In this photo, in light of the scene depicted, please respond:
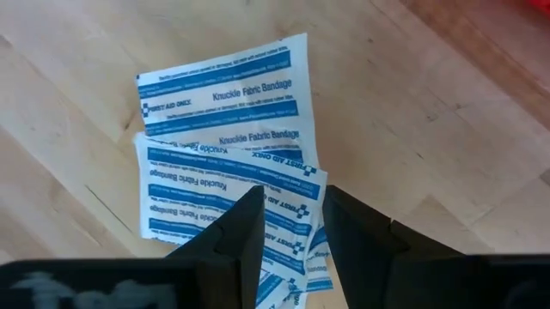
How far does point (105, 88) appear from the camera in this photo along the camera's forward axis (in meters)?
0.141

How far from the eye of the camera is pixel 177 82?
0.126 meters

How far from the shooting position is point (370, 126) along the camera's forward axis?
11.3 cm

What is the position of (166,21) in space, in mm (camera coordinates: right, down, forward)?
(-48, -60, 126)

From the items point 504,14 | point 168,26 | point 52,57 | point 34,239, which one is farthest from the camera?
point 34,239

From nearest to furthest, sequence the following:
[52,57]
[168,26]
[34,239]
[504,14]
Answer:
1. [504,14]
2. [168,26]
3. [52,57]
4. [34,239]

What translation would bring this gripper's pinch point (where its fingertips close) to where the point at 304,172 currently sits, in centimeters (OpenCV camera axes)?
(0.2, -1.1, 0.6)

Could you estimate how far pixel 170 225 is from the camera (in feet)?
0.459

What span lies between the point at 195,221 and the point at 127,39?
0.093m

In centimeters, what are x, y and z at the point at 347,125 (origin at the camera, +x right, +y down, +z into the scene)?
(3.0, -1.2, 11.5)

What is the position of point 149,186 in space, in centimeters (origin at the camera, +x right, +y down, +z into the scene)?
(-6.2, 1.6, 14.0)

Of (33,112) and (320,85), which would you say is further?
(33,112)

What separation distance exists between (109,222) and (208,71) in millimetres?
106

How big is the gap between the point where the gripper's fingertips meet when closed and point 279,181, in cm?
1.4

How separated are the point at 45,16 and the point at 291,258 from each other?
172 mm

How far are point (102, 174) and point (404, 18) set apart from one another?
16.3 centimetres

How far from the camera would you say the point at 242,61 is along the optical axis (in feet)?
0.387

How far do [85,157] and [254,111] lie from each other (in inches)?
4.09

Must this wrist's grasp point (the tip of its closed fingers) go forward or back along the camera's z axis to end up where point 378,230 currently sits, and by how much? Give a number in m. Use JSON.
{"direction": "back", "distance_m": 0.038}

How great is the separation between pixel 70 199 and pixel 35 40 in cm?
8.8

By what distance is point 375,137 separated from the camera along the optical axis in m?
0.113

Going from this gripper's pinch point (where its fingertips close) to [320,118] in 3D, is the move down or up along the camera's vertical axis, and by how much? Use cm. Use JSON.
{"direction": "up", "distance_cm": 3.4}

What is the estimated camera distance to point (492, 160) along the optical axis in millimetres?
104

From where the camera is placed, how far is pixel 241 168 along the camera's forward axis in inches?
4.83

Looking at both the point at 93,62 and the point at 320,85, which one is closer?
the point at 320,85

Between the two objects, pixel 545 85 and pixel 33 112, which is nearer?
pixel 545 85

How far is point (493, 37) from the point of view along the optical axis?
9.7cm
